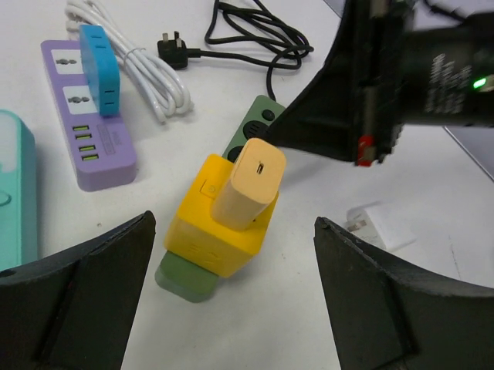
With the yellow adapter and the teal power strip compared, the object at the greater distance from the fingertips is the teal power strip.
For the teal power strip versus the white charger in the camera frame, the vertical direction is up.
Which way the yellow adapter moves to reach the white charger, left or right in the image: right.
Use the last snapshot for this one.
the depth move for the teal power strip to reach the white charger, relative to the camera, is farther
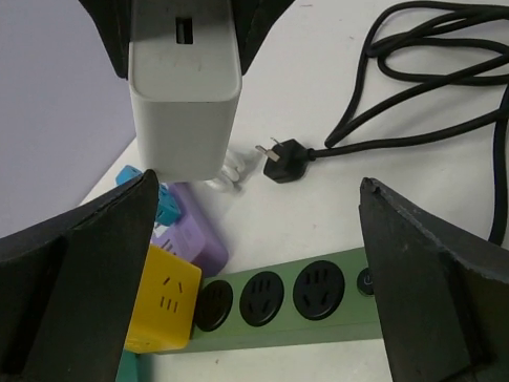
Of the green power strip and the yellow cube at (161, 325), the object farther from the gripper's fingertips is the yellow cube.
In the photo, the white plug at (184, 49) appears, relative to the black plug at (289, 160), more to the left.
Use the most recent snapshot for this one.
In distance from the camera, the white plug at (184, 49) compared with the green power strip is closer.
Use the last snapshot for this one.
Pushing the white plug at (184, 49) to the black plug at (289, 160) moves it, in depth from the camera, farther
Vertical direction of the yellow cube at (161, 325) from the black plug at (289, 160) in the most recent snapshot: down
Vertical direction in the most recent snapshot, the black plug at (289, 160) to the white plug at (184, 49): up.
